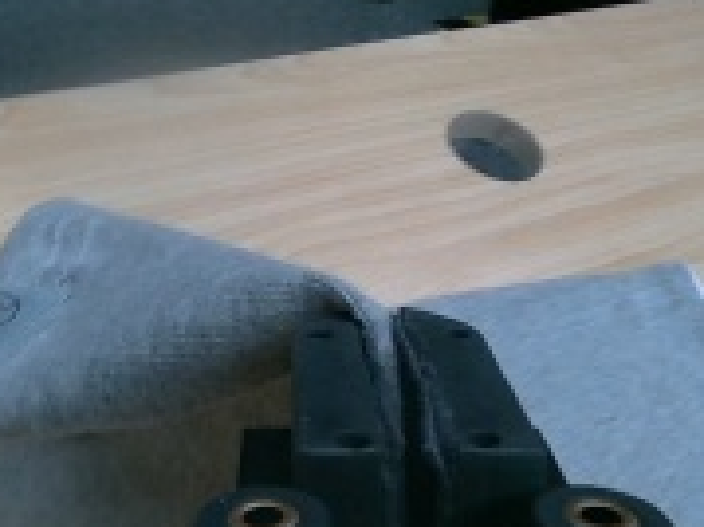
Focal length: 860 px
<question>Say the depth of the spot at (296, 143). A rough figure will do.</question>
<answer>40 centimeters</answer>
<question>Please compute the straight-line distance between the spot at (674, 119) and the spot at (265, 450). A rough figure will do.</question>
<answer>45 centimeters</answer>
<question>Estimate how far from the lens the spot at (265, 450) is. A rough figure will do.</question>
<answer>9 centimeters</answer>
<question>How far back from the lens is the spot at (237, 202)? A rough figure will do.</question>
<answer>36 centimeters</answer>
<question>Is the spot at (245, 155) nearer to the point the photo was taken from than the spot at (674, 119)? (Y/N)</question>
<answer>Y</answer>
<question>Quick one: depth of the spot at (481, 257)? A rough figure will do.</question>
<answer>38 centimeters</answer>
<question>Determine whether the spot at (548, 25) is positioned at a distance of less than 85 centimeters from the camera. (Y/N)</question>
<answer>Y</answer>
